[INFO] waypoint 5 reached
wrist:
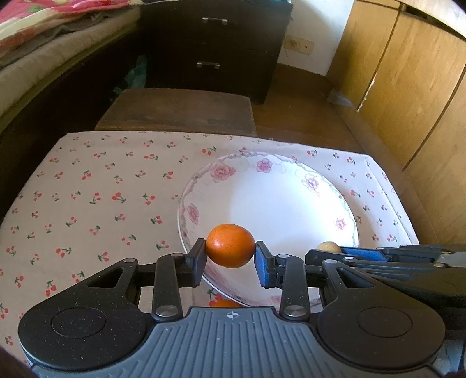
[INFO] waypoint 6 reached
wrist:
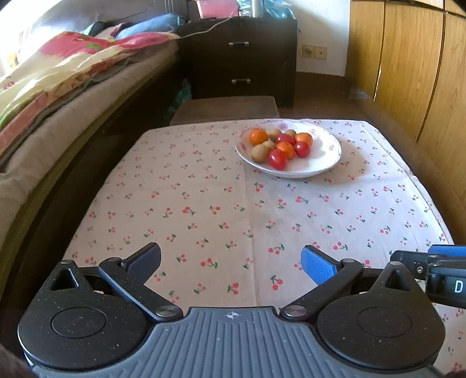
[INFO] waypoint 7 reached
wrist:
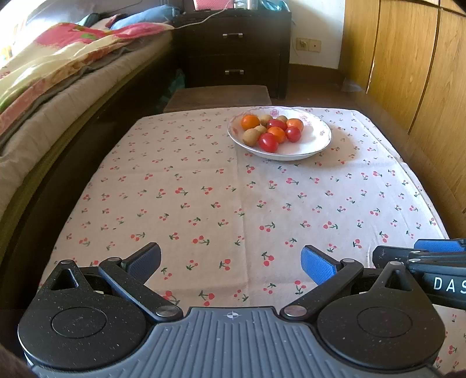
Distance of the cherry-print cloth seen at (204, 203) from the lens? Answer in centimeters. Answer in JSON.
{"result_cm": 28.7}
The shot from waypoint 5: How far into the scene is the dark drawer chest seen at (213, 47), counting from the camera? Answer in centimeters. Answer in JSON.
{"result_cm": 69.8}
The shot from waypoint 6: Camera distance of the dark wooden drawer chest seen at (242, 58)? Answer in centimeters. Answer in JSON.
{"result_cm": 88.8}
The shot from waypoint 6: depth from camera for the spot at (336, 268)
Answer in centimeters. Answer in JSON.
{"result_cm": 9.0}
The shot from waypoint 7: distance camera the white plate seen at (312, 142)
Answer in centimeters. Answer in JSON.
{"result_cm": 36.5}
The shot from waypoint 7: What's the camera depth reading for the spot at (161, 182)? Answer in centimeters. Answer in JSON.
{"result_cm": 31.7}
